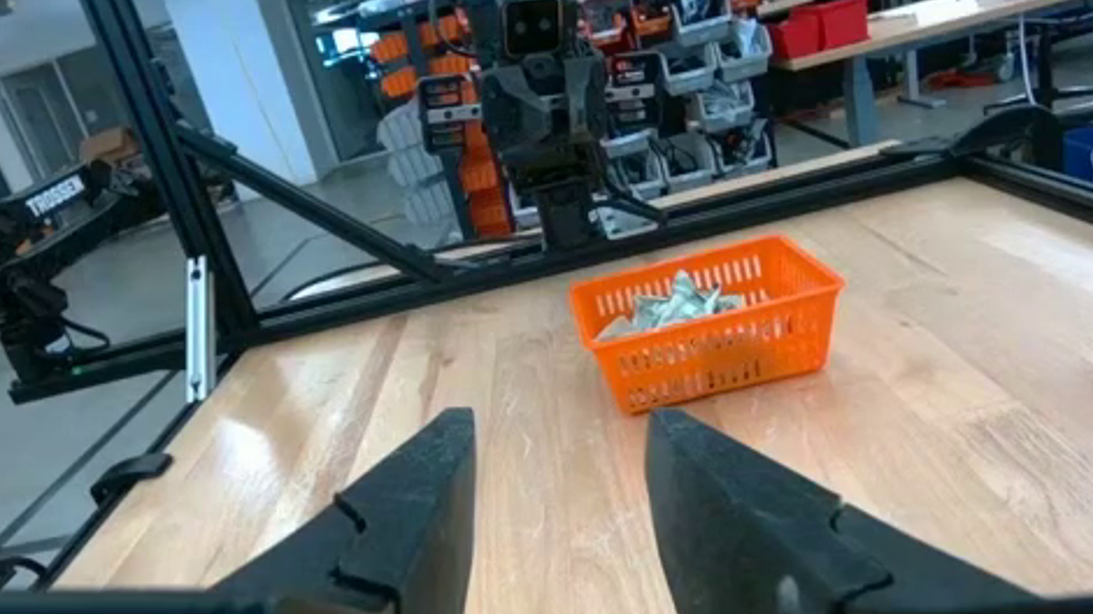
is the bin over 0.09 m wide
yes
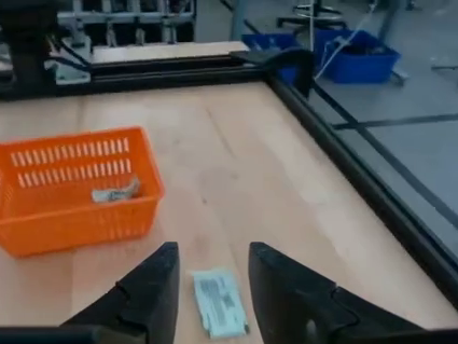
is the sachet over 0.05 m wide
no
